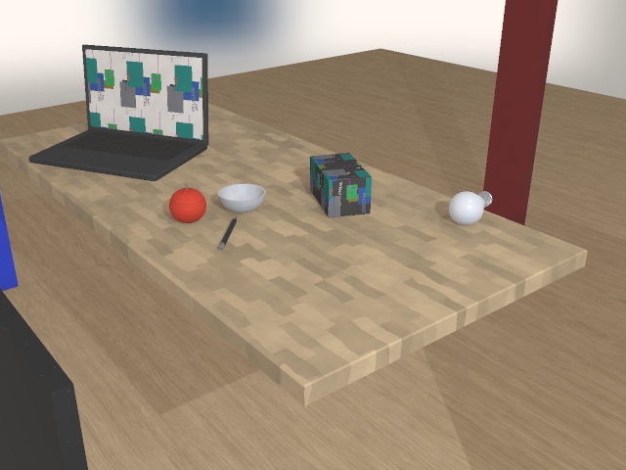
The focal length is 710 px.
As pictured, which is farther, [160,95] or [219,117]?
[219,117]

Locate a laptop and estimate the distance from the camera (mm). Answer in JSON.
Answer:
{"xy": [138, 114], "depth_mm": 1539}

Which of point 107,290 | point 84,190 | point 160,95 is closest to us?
point 84,190

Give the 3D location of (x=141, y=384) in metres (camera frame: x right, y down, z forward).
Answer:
(-0.551, 0.479, 2.246)

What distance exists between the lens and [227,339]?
2.958ft

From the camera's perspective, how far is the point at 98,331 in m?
2.517

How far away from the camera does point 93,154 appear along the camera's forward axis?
1445 millimetres

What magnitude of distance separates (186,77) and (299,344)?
0.809 meters

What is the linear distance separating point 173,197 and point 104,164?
0.317 metres

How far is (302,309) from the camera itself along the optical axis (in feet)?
3.030

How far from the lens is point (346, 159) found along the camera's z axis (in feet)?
4.115

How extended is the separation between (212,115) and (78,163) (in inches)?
17.48

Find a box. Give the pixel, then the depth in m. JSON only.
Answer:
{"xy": [340, 185], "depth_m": 1.168}

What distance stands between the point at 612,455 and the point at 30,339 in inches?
71.45

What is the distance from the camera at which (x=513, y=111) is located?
277.6cm

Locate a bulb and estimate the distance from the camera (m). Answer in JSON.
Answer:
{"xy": [469, 207], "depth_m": 1.131}

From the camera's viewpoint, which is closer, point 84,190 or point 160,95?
point 84,190

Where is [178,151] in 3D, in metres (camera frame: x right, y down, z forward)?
(-0.280, -0.174, 1.460)

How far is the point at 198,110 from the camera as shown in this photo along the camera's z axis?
4.867 ft

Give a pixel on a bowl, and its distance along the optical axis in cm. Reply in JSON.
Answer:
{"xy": [242, 195], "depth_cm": 124.3}

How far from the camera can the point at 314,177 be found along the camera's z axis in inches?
49.41
